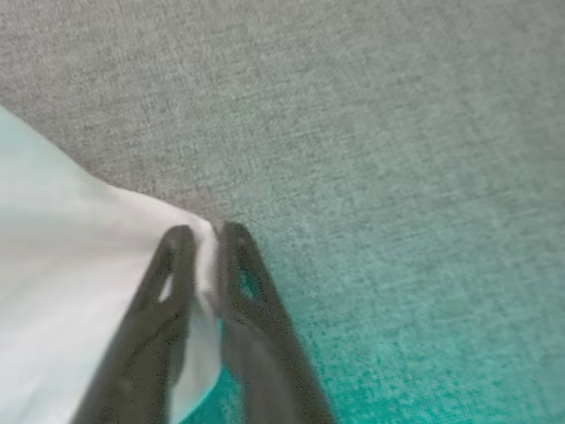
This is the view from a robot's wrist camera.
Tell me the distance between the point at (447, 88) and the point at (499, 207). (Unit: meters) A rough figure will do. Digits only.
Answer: 0.03
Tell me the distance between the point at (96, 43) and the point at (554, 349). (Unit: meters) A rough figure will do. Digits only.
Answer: 0.12
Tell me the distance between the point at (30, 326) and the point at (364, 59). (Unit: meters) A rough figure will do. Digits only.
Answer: 0.09
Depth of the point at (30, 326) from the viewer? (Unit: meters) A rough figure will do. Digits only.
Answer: 0.09
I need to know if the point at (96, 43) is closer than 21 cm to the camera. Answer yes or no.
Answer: Yes
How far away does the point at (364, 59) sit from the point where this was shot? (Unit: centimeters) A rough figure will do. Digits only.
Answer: 12
